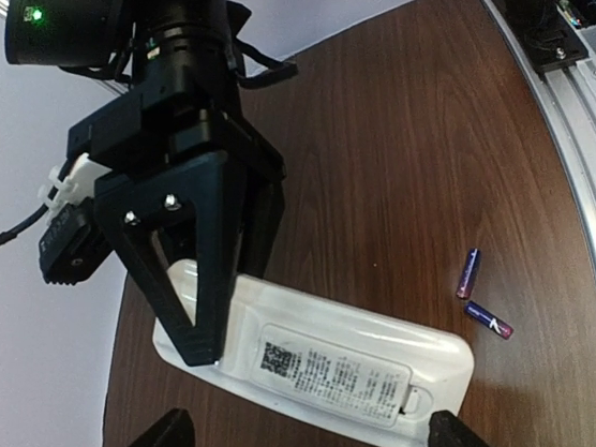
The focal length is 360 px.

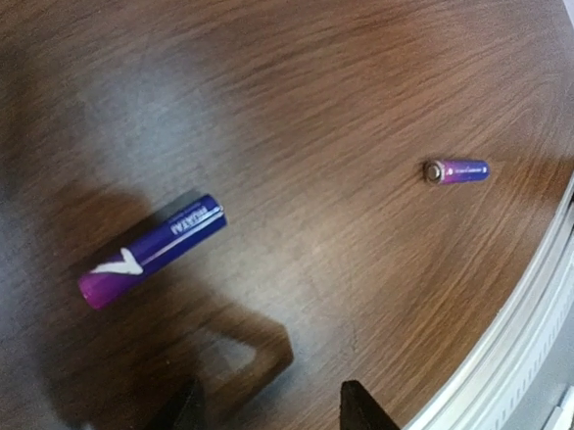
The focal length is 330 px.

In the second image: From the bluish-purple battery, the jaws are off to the right as seen in the photo.
